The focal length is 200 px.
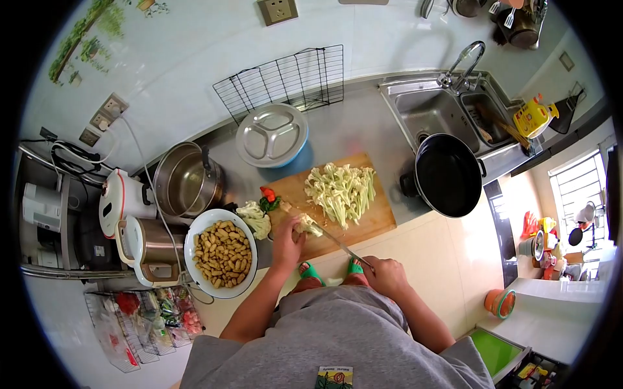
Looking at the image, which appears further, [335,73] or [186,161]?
[186,161]

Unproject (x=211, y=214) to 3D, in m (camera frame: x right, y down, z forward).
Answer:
(-0.332, 0.060, 0.565)

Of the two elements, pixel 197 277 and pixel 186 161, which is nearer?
pixel 197 277

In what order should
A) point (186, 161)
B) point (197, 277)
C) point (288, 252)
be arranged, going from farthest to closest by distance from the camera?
point (186, 161), point (197, 277), point (288, 252)

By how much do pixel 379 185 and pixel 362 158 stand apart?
104 mm

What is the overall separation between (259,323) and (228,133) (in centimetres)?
65.5

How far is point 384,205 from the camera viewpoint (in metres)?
0.568

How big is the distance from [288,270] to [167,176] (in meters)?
0.531

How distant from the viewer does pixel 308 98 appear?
2.148 feet

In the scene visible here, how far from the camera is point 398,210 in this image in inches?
24.96

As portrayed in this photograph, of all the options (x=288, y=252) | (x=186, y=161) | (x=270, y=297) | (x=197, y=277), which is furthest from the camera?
(x=186, y=161)

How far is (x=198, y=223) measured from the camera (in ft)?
1.824

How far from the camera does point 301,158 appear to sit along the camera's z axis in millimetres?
701

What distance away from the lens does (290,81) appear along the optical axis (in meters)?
0.547

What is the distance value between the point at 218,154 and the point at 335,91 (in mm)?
517

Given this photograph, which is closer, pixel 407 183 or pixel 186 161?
pixel 407 183

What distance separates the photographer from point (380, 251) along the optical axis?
4.179 feet

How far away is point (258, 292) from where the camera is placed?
39.7 centimetres

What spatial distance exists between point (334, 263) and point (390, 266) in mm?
891

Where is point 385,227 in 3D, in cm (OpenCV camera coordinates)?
(20.0, 9.1, 55.9)

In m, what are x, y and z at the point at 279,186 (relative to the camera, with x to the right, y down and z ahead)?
(-0.115, -0.030, 0.606)

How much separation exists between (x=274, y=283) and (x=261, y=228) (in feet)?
0.567

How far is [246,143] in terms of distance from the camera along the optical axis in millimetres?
577
